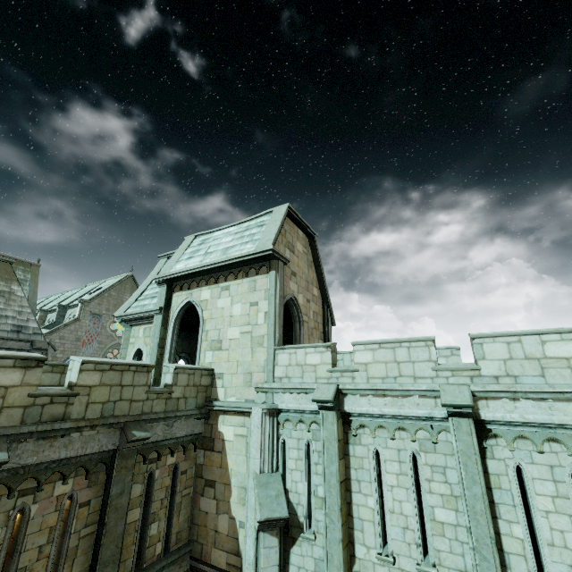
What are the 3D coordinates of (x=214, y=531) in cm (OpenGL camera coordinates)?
(-241, -820, -956)

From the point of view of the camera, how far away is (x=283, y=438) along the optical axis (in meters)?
9.54

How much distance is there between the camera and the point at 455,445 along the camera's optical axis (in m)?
6.80

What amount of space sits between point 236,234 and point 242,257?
2.46 metres

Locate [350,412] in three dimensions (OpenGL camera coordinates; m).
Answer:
(1.92, -3.74, -8.47)

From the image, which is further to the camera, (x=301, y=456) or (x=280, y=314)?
(x=280, y=314)

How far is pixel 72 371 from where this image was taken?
296 inches

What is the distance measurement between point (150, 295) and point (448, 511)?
15.0m

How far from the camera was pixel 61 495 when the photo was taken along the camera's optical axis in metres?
6.88

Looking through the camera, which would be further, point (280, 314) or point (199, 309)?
point (199, 309)

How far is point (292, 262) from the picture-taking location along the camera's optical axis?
13453 millimetres

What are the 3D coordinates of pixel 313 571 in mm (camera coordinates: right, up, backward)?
(760, -7956, -7969)

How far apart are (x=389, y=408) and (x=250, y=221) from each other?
33.0 feet

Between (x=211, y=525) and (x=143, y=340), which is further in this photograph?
(x=143, y=340)

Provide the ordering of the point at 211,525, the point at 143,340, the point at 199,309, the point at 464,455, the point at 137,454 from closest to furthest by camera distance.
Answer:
the point at 464,455, the point at 137,454, the point at 211,525, the point at 199,309, the point at 143,340

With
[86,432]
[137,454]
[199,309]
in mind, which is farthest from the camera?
[199,309]

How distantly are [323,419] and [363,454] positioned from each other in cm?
142

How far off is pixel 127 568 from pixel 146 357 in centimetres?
765

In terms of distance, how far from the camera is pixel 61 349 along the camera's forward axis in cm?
3541

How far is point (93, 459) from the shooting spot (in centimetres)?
754

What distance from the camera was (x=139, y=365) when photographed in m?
8.80

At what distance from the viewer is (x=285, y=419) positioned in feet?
31.4

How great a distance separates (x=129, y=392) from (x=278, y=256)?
6776 millimetres
